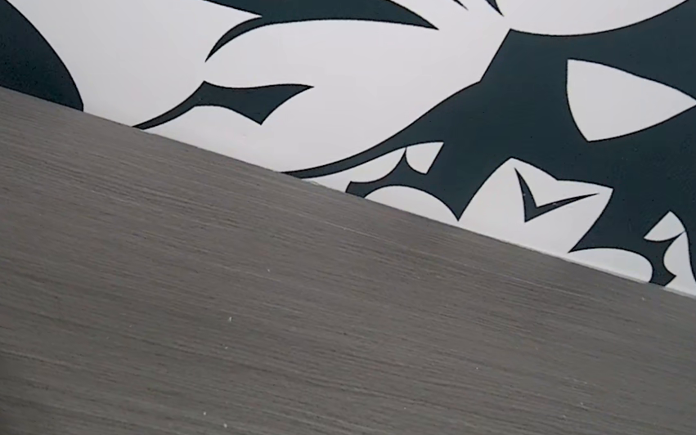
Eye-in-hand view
How much distance separates the camera from pixel (382, 328)? Reply in plain English.

Its depth is about 44.7 centimetres.

pixel (96, 157) or pixel (392, 145) nearer to camera
Reply in plain English.

It's pixel (96, 157).

Estimate the distance between the camera and pixel (695, 397). Reply in plain English.

53.2 centimetres.

Which lies at a shorter distance from the camera: pixel (336, 387) or pixel (275, 69)? Reply in plain English.

That's pixel (336, 387).

